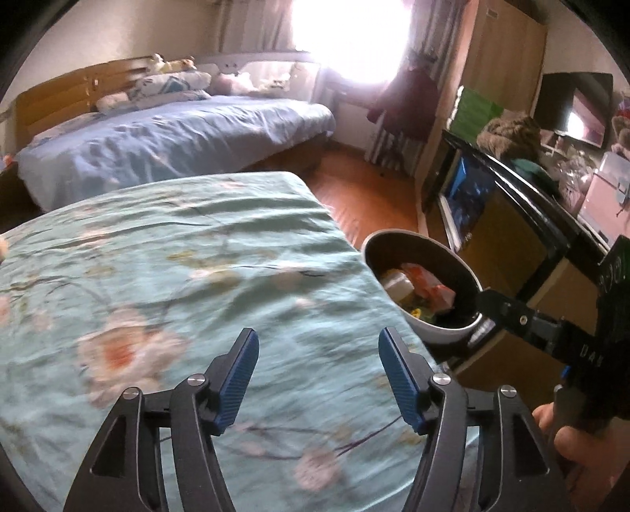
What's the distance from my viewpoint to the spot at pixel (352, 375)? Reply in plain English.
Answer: I'd estimate 0.176m.
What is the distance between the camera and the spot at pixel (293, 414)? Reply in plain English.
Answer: Close to 0.145m.
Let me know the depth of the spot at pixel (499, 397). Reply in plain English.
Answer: 0.059m.
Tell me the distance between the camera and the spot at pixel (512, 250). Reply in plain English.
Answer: Roughly 0.403m from the viewpoint.
